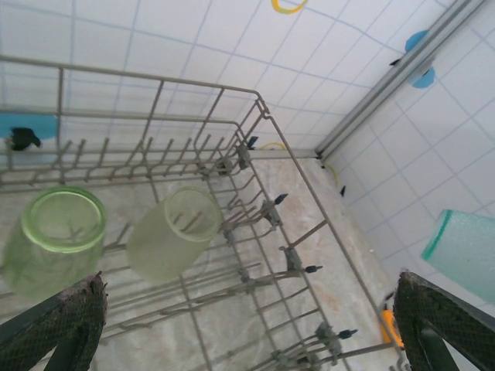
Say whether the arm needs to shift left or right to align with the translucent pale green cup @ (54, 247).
left
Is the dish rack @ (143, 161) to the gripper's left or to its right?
left
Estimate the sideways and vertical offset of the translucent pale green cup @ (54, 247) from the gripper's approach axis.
left 15.3 centimeters, down 7.8 centimeters
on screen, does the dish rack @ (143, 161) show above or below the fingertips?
above
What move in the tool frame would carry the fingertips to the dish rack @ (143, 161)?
left 15.7 centimeters, down 10.2 centimeters, forward 34.7 centimeters
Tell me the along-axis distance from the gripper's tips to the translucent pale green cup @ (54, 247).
11.8 centimeters
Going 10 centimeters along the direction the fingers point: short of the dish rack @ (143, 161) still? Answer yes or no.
yes
